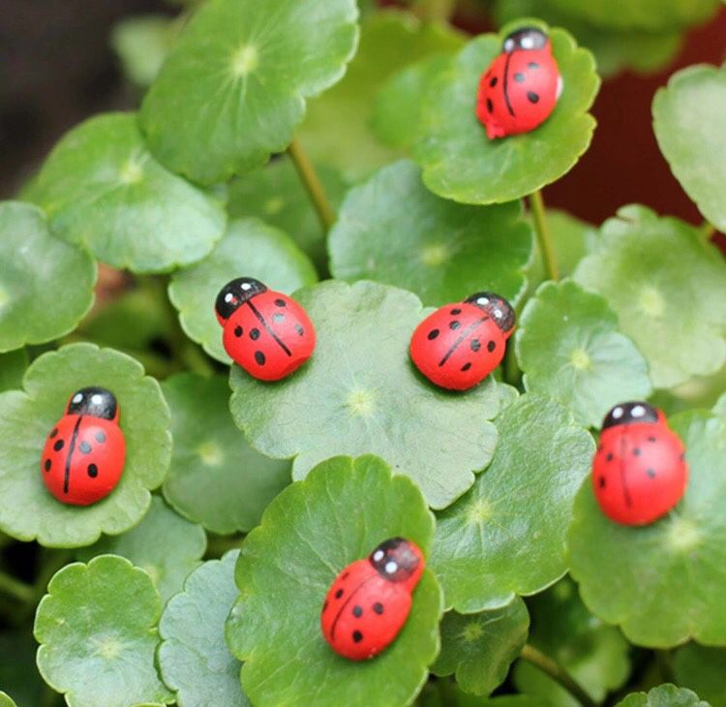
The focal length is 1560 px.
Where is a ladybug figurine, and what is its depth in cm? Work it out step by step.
Location: (85, 449)
Opposite edges: (71, 505), (100, 387)
Size in pixels = √((100 - 71)² + (505 - 387)²) = 122 px
Real size ≈ 1.2 cm
Depth = focal length × real size / size in pixels = 1560 × 1.2 / 122 = 15.3 cm
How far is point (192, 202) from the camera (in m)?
0.181
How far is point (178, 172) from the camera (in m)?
0.183
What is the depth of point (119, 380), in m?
0.168
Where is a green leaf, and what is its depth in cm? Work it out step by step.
Location: (368, 397)
Opposite edges: (234, 366), (492, 447)
Size in pixels = √((492 - 234)² + (447 - 366)²) = 270 px
Real size ≈ 2.7 cm
Depth = focal length × real size / size in pixels = 1560 × 2.7 / 270 = 15.6 cm
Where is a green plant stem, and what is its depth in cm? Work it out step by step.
Location: (312, 184)
Opposite edges: (292, 140), (330, 226)
Size in pixels = √((330 - 292)² + (226 - 140)²) = 94 px
Real size ≈ 1.2 cm
Depth = focal length × real size / size in pixels = 1560 × 1.2 / 94 = 19.9 cm
